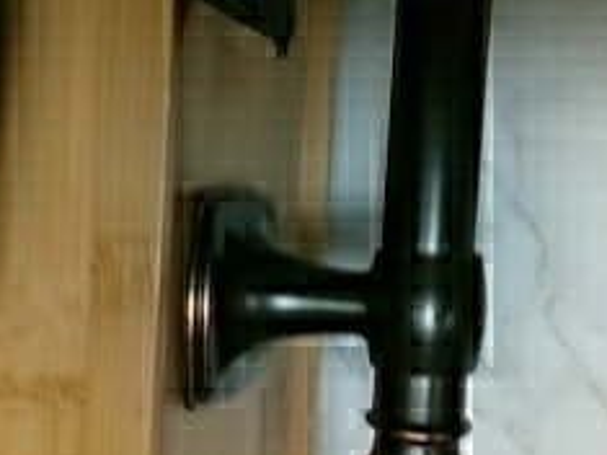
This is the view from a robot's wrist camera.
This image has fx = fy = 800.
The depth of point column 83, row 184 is 15 centimetres.
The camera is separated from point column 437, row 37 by 17 centimetres.
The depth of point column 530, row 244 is 25 centimetres.
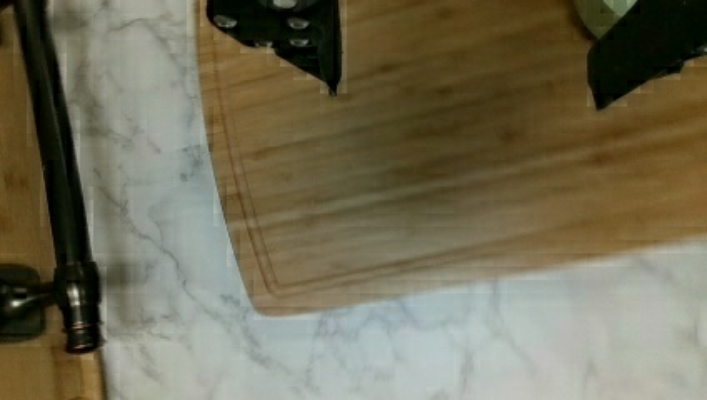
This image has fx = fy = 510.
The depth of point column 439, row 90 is 39 centimetres.
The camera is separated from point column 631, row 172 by 37 centimetres.
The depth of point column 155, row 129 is 43 centimetres.
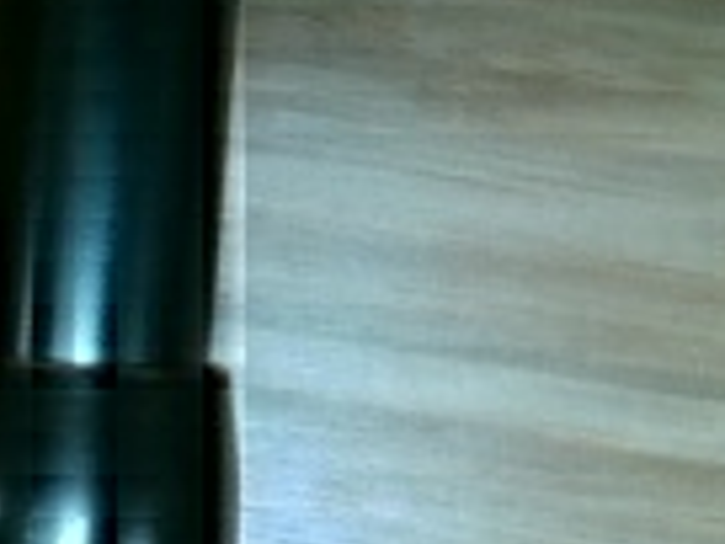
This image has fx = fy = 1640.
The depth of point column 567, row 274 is 21 centimetres.
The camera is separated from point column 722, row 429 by 22 centimetres.
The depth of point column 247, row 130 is 21 centimetres.
